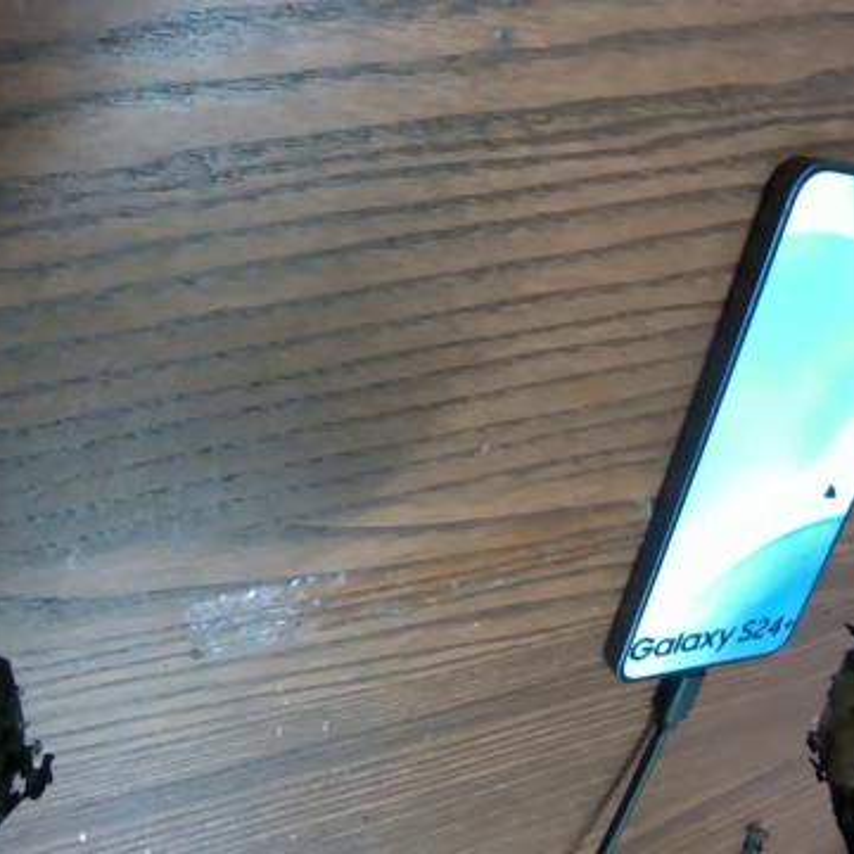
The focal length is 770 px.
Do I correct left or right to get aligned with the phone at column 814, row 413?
Right.
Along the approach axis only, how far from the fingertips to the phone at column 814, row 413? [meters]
0.124 m.
